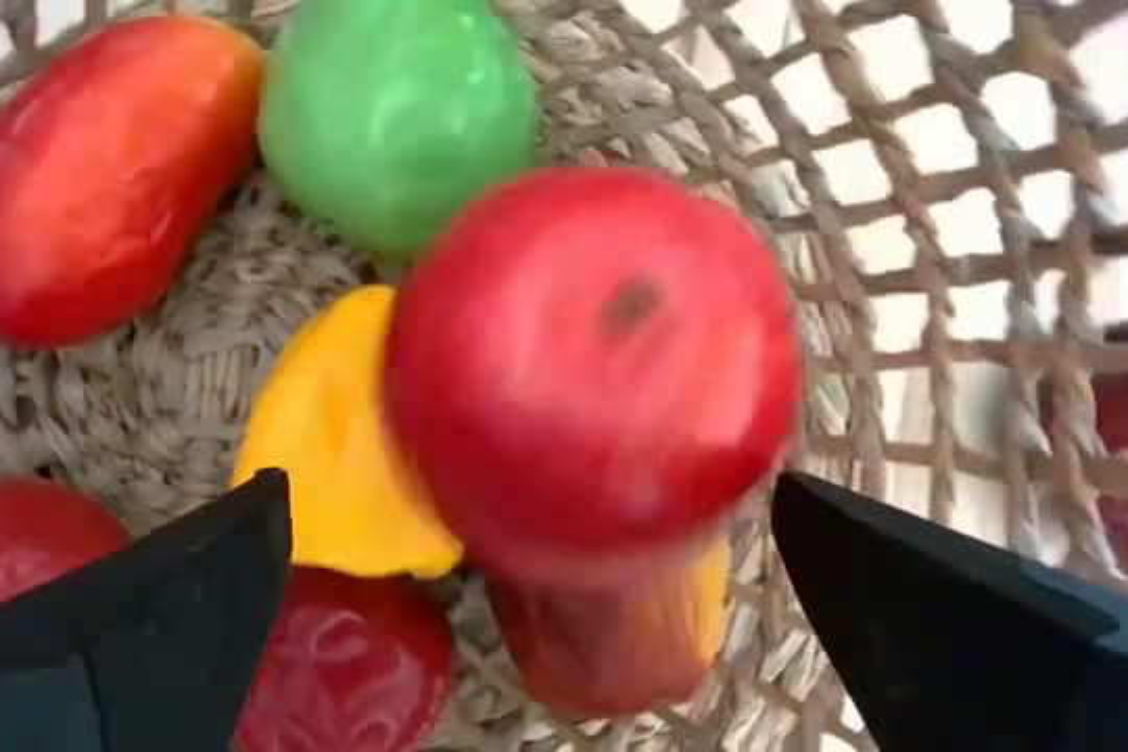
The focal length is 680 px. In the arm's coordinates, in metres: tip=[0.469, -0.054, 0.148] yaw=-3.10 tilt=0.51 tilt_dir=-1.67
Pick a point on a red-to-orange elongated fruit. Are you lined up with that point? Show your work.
Red-to-orange elongated fruit: at (105, 157)
Spot straight below the gripper: (528, 492)
Offset right in the picture ≈ -0.106 m
Offset up in the picture ≈ 0.088 m
Picture right, in the arm's axes = (cos(yaw), sin(yaw)) = (cos(-3.10), sin(-3.10)) = (-0.999, -0.042)
Picture up, in the arm's axes = (-sin(yaw), cos(yaw)) = (0.042, -0.999)
Move = offset right · picture right + offset up · picture up = -0.106 · (-0.999, -0.042) + 0.088 · (0.042, -0.999) = (0.110, -0.083) m
Goal = tip + move = (0.469, -0.054) + (0.110, -0.083) = (0.579, -0.137) m
Distance to move = √(0.110² + (-0.083)²) = 0.138 m
Lined up (within 0.02 m)? 0.138 ≥ 0.02, so no
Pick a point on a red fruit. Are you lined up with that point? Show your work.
Red fruit: at (594, 379)
Spot straight below the gripper: (528, 492)
Offset right in the picture ≈ 0.011 m
Offset up in the picture ≈ 0.021 m
Picture right, in the arm's axes = (cos(yaw), sin(yaw)) = (cos(-3.10), sin(-3.10)) = (-0.999, -0.042)
Picture up, in the arm's axes = (-sin(yaw), cos(yaw)) = (0.042, -0.999)
Move = offset right · picture right + offset up · picture up = 0.011 · (-0.999, -0.042) + 0.021 · (0.042, -0.999) = (-0.010, -0.021) m
Goal = tip + move = (0.469, -0.054) + (-0.010, -0.021) = (0.459, -0.075) m
Distance to move = √((-0.010)² + (-0.021)²) = 0.023 m
Lined up (within 0.02 m)? 0.023 ≥ 0.02, so no
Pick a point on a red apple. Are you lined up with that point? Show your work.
Red apple: at (351, 686)
Spot straight below the gripper: (528, 492)
Offset right in the picture ≈ -0.038 m
Offset up in the picture ≈ -0.052 m
Picture right, in the arm's axes = (cos(yaw), sin(yaw)) = (cos(-3.10), sin(-3.10)) = (-0.999, -0.042)
Picture up, in the arm's axes = (-sin(yaw), cos(yaw)) = (0.042, -0.999)
Move = offset right · picture right + offset up · picture up = -0.038 · (-0.999, -0.042) + (-0.052) · (0.042, -0.999) = (0.036, 0.054) m
Goal = tip + move = (0.469, -0.054) + (0.036, 0.054) = (0.505, 0.000) m
Distance to move = √(0.036² + 0.054²) = 0.065 m
Lined up (within 0.02 m)? 0.065 ≥ 0.02, so no
